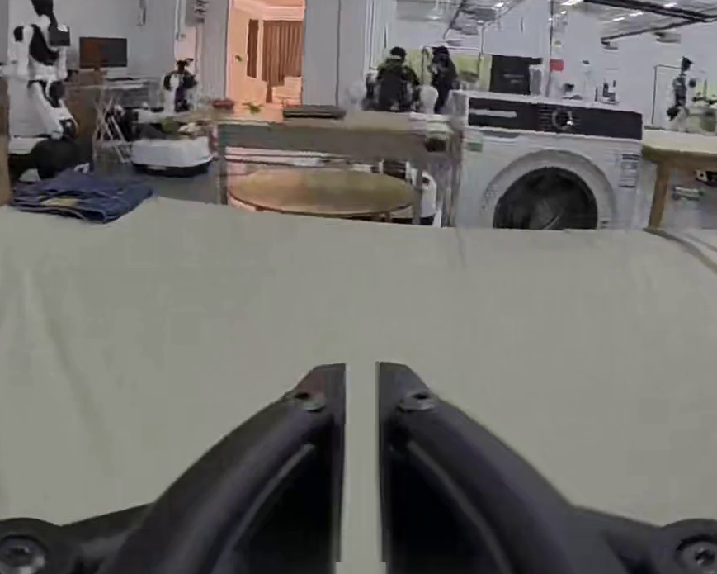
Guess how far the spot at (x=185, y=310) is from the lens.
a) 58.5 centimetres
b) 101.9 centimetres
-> a
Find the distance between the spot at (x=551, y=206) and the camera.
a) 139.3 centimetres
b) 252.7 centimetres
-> a
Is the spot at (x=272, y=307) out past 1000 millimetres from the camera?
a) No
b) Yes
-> a
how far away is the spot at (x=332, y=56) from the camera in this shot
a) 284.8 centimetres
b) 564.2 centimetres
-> b
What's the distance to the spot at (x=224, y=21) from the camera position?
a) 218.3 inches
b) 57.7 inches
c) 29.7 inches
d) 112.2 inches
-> a
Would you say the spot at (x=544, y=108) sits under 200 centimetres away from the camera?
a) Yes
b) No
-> a
